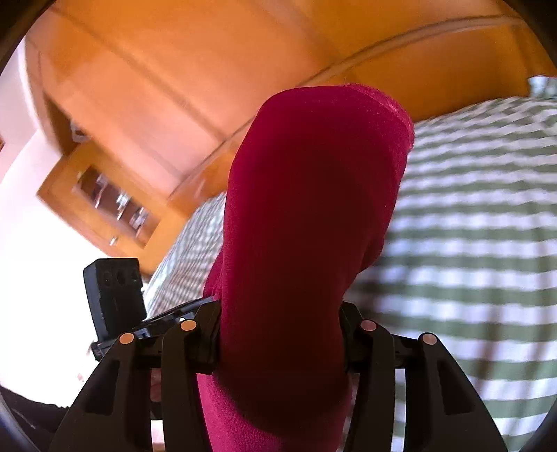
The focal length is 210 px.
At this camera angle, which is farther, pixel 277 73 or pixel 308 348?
pixel 277 73

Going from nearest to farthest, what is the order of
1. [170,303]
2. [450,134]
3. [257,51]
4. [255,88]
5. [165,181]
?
[450,134] < [257,51] < [255,88] < [170,303] < [165,181]

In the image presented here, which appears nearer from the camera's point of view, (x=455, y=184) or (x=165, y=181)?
(x=455, y=184)

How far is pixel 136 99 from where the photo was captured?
49.0 cm

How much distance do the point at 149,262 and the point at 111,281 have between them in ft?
7.548

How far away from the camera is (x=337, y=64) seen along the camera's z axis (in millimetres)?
281

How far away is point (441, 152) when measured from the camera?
8.02 inches

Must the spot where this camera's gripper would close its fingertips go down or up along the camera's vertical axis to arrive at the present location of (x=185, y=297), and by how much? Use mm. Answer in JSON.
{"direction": "down", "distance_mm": 128}

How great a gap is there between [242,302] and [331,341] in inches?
1.55

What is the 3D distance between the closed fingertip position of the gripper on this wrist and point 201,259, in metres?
0.482

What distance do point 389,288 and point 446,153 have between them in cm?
18.9

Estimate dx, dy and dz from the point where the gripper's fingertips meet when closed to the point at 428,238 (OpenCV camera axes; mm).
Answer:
(145, -31, 45)

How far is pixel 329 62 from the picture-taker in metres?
0.284

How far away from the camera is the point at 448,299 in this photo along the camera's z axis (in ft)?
0.420

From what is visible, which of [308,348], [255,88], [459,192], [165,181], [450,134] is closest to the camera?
[308,348]

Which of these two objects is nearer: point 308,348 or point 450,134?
point 308,348

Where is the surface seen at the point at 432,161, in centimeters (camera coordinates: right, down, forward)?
(19.4, -8.9, 20.9)

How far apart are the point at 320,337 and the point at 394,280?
136 mm

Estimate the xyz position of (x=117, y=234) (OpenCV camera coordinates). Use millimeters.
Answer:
(-1784, 26, 1900)

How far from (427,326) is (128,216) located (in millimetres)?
2695

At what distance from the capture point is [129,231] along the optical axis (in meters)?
2.110

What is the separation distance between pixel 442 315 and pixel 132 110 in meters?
0.916

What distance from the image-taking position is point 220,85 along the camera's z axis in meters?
0.396

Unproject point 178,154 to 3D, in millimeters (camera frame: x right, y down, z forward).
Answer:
(-367, -288, 693)

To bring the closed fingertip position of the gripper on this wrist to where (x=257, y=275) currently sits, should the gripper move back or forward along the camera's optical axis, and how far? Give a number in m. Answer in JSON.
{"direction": "back", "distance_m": 0.045}

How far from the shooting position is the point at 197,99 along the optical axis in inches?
17.74

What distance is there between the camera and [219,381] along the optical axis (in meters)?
0.071
